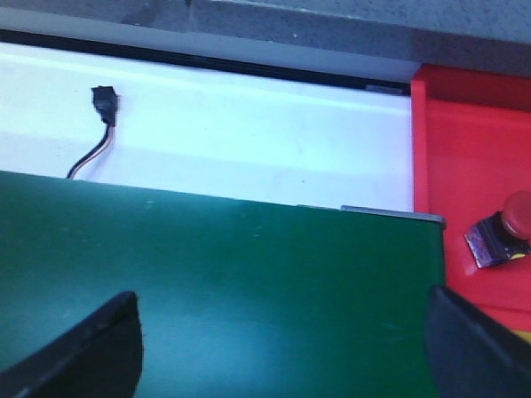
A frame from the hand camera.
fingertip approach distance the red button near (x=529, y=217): 7.9in
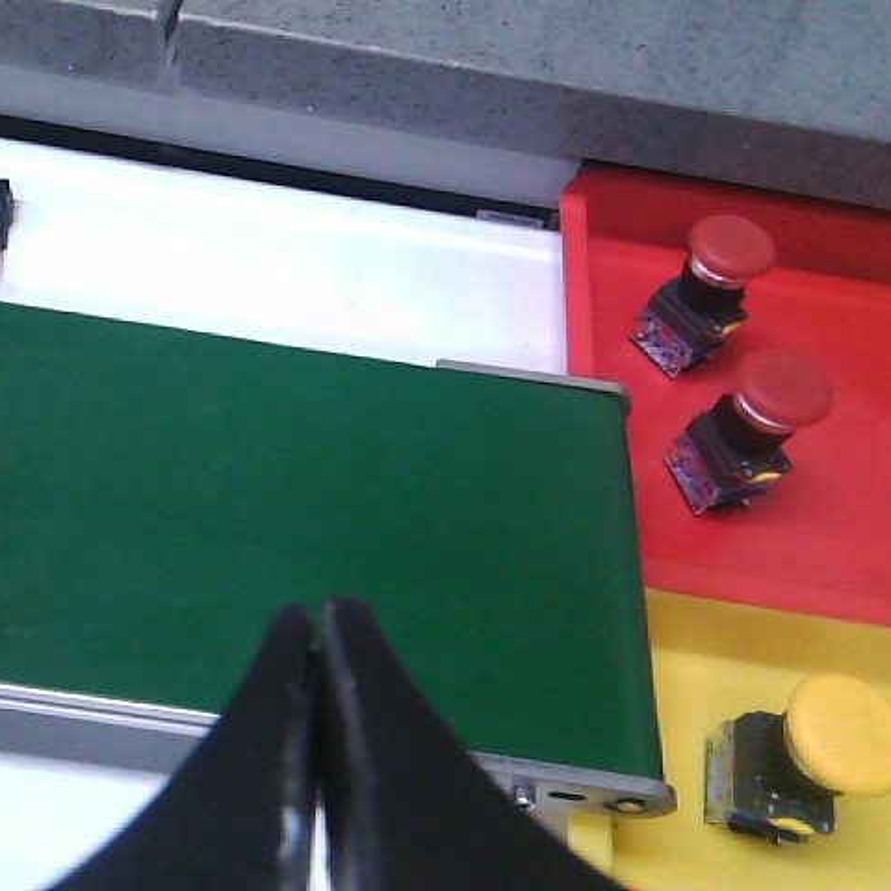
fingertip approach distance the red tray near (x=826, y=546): 10.6in
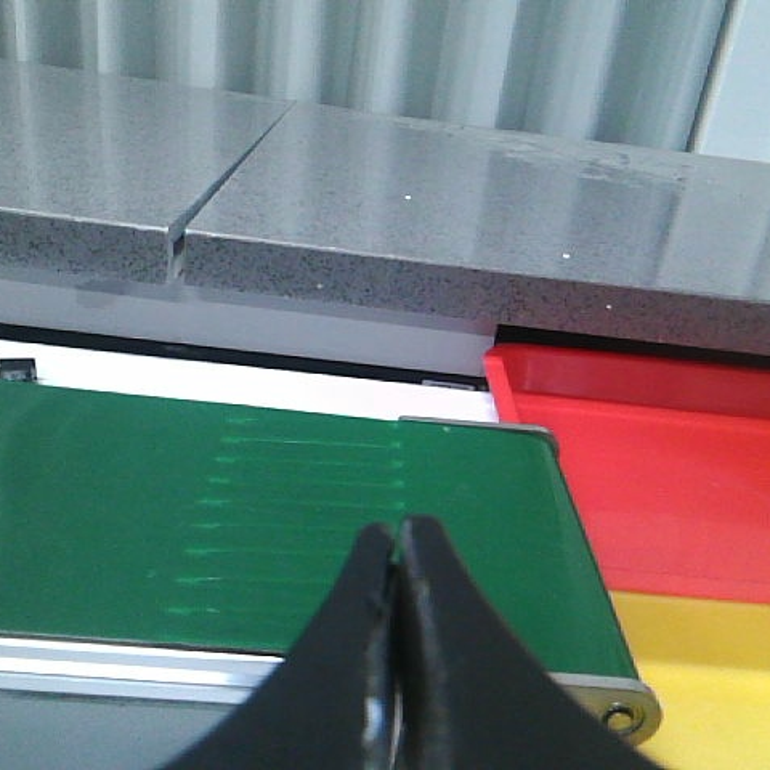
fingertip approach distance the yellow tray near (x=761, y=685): 7.0in
